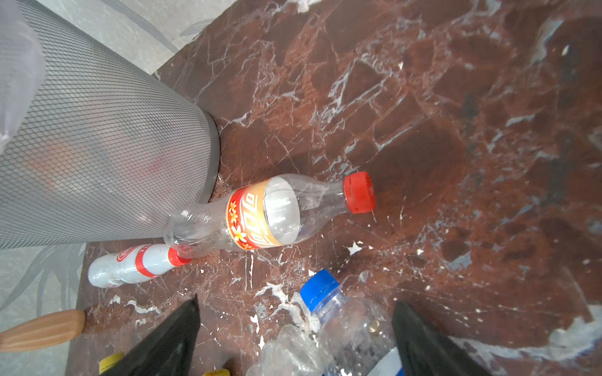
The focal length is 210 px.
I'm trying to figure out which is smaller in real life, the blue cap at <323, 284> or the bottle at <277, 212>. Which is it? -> blue cap
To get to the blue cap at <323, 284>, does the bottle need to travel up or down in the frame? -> down
